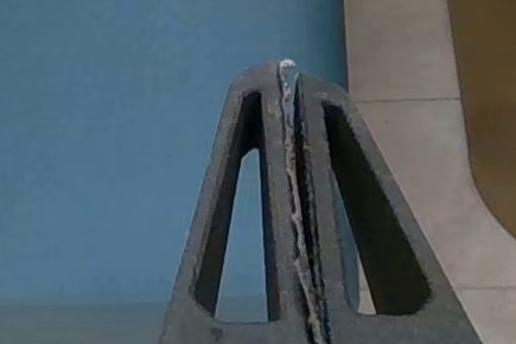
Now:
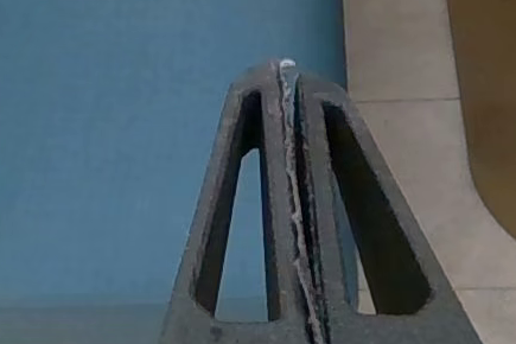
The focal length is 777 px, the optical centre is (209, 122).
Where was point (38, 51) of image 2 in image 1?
[39, 50]
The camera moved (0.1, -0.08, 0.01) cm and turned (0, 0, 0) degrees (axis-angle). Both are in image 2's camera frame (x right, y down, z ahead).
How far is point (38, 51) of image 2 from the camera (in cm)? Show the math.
Match in image 1: (39, 50)
Lens distortion: small
Corrected for the turn = (39, 50) rotated by (0, 0, 0) degrees = (39, 50)
Disparity in x = 39 - 38 = 1 px, too small to triangulate
Estimated depth: about 73.3 cm
